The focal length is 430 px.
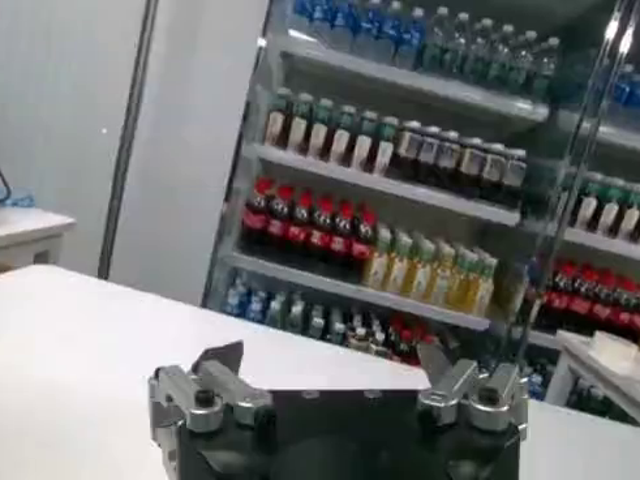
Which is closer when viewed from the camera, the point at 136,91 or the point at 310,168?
the point at 310,168

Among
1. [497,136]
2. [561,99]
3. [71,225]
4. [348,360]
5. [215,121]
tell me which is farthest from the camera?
[215,121]

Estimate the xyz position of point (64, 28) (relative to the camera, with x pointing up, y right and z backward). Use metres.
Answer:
(0.957, -1.155, -1.904)

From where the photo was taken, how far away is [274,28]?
1294 millimetres

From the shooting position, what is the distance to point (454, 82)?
1392 millimetres

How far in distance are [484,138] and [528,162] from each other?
0.264 meters

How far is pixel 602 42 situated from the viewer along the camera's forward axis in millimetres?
1226

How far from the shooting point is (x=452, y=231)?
67.50 inches

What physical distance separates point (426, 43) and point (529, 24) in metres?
0.396

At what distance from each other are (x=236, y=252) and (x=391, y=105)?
824mm

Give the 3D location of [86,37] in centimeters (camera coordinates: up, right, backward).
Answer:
(91.6, -105.5, -190.9)

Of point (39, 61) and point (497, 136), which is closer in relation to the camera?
point (497, 136)

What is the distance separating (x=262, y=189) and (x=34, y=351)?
3.326 ft

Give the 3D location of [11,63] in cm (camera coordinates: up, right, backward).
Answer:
(81.2, -142.1, -192.9)

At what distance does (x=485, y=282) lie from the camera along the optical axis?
1.426 metres

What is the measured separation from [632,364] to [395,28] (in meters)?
1.174

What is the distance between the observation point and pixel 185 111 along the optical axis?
193.1 cm

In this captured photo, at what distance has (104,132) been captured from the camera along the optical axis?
1.952 m

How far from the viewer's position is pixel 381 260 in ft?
4.644

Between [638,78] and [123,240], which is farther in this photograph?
[123,240]

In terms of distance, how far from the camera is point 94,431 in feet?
1.217

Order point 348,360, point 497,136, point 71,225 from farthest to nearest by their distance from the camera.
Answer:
point 497,136 → point 71,225 → point 348,360

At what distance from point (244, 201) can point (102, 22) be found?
1.206 m
